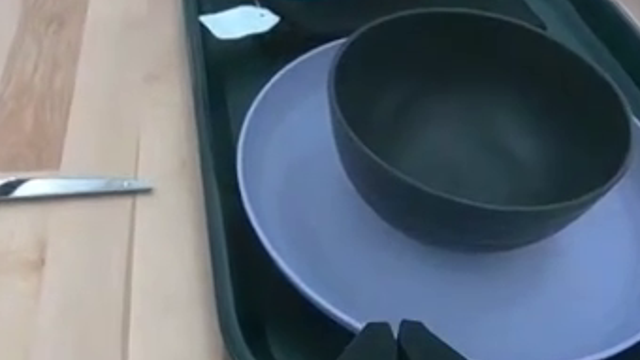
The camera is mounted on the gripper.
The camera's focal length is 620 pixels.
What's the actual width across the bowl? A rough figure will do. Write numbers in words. fourteen centimetres
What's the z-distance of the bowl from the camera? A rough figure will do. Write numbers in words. thirty-five centimetres
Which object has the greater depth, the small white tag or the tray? the small white tag
